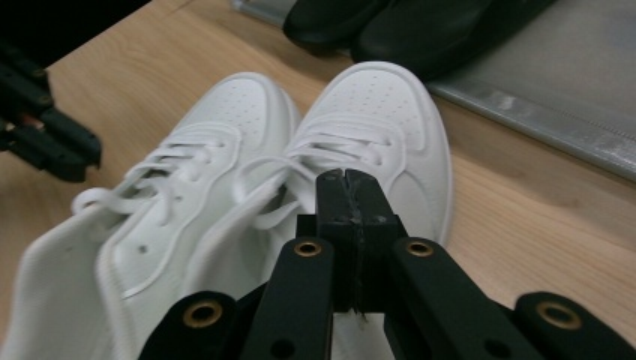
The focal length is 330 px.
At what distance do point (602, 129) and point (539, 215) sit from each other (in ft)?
0.253

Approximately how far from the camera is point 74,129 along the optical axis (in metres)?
0.204

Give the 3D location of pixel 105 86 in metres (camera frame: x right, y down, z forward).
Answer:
(-0.257, -0.114, 0.393)

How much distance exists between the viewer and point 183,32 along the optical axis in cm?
42.2

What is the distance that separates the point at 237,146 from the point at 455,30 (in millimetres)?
189

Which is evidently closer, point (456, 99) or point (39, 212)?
point (456, 99)

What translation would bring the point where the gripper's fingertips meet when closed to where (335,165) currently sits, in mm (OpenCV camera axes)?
(0, -13, 41)

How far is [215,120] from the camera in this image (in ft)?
0.701

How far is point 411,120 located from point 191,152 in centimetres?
12.9

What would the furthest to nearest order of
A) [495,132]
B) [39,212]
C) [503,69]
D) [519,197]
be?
[39,212], [503,69], [495,132], [519,197]

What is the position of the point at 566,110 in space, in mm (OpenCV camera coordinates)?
(174, -49, 226)

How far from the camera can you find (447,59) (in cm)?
24.9

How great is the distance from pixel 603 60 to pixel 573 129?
0.247ft

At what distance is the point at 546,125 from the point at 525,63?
66 mm

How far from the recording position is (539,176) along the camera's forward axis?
210mm

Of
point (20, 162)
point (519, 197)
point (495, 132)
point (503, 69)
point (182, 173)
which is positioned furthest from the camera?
point (20, 162)

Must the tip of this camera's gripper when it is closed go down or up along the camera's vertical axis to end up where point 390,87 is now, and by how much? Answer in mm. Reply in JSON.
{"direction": "up", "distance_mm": 64}

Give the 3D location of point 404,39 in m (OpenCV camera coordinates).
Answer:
(0.069, -0.110, 0.256)

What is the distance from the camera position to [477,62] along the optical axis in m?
0.270

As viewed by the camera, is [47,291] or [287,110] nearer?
[47,291]

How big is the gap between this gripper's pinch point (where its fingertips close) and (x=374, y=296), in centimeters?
4.0

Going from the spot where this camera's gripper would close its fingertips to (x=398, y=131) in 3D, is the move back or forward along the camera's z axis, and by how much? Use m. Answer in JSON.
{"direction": "forward", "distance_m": 0.063}

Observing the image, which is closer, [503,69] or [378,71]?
[378,71]

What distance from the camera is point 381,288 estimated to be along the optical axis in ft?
0.260

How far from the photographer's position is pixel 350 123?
180 mm

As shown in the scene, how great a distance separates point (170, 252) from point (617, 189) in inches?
9.99

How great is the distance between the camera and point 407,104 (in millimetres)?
193
